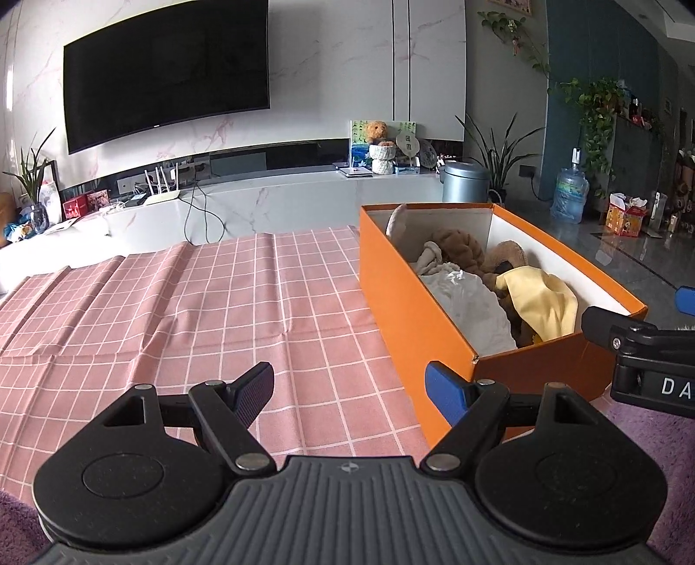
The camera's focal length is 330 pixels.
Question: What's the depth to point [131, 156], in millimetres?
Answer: 1365

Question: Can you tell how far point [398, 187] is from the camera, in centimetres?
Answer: 157.9

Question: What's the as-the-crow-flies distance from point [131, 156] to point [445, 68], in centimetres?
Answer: 182.8

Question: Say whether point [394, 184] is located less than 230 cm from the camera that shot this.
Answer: Yes.

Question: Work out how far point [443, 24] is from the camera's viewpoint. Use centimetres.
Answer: 134.1

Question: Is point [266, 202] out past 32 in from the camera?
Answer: Yes.

